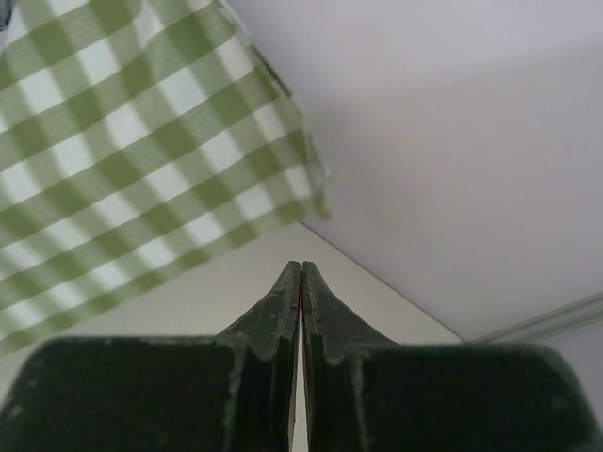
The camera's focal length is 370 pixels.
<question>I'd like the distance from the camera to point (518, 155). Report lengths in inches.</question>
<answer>Close to 20.5 in.</answer>
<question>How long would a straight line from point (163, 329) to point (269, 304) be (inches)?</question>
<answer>Around 19.6 in.</answer>
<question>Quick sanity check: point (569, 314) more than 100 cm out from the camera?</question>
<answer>No</answer>
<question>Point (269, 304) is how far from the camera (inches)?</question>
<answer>3.9 in or so.</answer>
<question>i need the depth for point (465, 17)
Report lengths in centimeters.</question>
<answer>Point (465, 17) sits about 44.5 cm away.</answer>
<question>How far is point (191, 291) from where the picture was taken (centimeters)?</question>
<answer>58.6 cm, roughly.</answer>
